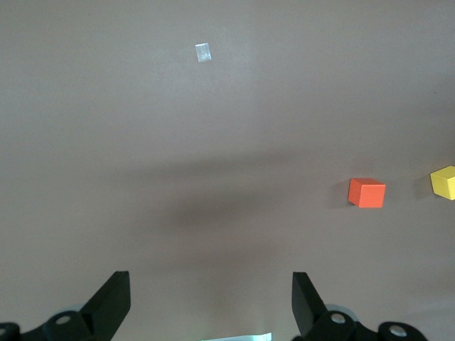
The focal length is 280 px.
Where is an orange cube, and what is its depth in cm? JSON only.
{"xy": [366, 192], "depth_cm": 54.2}
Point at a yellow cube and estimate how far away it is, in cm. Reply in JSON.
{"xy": [443, 182], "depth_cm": 56.4}
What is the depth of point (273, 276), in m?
0.626
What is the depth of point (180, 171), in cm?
55.3
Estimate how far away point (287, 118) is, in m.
0.543
